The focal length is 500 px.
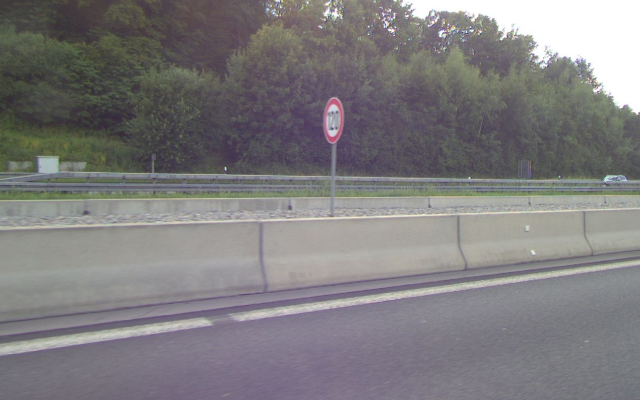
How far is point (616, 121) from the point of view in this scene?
73.4 m

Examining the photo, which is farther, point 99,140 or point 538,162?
point 538,162

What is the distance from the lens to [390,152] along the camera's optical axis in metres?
49.3

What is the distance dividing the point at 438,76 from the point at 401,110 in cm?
603

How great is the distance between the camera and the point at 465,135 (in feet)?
190

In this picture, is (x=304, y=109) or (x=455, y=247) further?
(x=304, y=109)

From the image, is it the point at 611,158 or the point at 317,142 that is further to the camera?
the point at 611,158

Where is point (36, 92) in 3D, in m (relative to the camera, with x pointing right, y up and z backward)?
(-21.56, 7.82, -37.38)

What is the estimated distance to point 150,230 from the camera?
5.67 meters

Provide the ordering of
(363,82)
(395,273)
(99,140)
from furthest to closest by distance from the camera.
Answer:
(363,82) → (99,140) → (395,273)

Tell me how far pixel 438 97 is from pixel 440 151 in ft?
19.7

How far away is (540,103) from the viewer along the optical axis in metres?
62.5

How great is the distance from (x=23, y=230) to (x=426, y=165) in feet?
164

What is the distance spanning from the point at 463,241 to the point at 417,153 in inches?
1719

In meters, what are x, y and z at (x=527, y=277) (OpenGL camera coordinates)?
(3.00, -1.07, -7.23)

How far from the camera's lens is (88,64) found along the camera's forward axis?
41.6 metres

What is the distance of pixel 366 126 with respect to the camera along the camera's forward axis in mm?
47255

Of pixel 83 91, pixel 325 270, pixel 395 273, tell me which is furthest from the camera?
pixel 83 91

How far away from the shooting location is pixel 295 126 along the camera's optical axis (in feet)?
138

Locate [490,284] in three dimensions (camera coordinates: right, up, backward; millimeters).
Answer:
(2274, -1083, -6694)

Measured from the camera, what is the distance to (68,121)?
138 ft

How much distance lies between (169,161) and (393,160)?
22.9 meters

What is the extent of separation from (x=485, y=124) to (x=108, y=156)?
43058mm
